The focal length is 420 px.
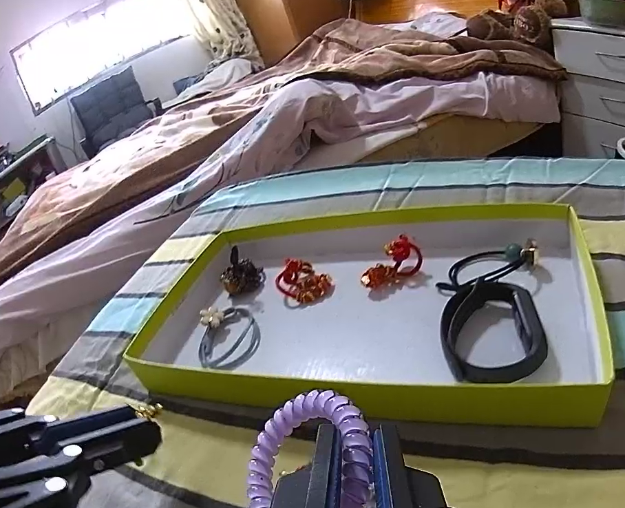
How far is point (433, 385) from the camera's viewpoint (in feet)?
0.540

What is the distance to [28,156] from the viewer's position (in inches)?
83.33

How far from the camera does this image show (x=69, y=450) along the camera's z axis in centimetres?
14.2

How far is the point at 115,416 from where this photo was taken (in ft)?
0.612

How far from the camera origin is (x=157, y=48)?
8.492 ft

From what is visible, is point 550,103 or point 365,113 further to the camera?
point 550,103

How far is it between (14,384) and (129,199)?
0.447 m

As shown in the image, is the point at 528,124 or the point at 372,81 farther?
the point at 528,124

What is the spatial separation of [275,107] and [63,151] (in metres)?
2.329

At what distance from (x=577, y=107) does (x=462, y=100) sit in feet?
1.439

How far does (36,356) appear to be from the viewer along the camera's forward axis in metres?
0.660

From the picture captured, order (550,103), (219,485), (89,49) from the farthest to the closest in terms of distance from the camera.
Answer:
1. (89,49)
2. (550,103)
3. (219,485)

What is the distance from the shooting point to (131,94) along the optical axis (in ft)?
8.059

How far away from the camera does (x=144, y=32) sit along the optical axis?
2523mm

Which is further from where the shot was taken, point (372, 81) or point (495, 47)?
point (495, 47)

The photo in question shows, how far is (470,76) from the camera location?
3.368 feet

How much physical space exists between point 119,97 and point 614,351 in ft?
9.434

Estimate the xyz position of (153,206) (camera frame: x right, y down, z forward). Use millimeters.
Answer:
(-287, -94, 728)

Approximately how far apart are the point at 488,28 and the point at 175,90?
7.261 ft

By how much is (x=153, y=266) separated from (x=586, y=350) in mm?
396

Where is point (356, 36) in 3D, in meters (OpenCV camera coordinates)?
(0.185, -1.082, 1.884)

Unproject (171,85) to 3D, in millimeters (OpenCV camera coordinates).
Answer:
(-989, -1208, 2707)

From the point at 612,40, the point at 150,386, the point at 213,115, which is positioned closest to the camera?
the point at 150,386
